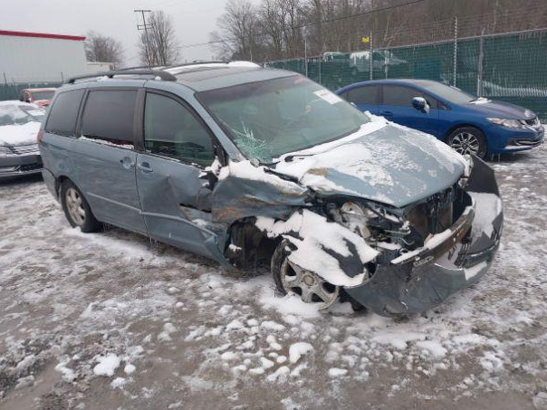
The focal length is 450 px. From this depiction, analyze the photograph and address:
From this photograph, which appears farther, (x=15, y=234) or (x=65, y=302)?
(x=15, y=234)

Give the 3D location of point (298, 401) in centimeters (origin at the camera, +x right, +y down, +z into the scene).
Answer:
(15, 115, 264)

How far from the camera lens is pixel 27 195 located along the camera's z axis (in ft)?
26.2

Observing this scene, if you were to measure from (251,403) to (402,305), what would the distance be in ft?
3.73

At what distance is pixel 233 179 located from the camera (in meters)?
3.53

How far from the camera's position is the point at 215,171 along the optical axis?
3718mm

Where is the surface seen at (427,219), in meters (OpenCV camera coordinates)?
(1.11, 0.10, 3.25)

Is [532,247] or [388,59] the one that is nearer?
[532,247]

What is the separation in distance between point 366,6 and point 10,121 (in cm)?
3020

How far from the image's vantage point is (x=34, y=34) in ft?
130

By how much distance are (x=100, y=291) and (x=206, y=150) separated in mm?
1668

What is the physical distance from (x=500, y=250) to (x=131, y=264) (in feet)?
12.0

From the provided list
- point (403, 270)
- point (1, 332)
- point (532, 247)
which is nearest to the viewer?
point (403, 270)

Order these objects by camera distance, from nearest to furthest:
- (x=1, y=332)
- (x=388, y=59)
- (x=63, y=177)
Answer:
1. (x=1, y=332)
2. (x=63, y=177)
3. (x=388, y=59)

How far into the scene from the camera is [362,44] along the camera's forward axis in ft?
99.1

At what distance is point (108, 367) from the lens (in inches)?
121

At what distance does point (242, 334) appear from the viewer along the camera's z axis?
3.30 meters

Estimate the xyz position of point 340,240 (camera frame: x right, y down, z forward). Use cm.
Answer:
(45, 24, 305)

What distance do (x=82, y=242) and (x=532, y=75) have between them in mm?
11022

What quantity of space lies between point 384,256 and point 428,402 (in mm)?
896

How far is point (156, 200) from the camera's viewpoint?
4.31m

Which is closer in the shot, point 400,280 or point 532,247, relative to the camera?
point 400,280

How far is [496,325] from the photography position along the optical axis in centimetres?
316
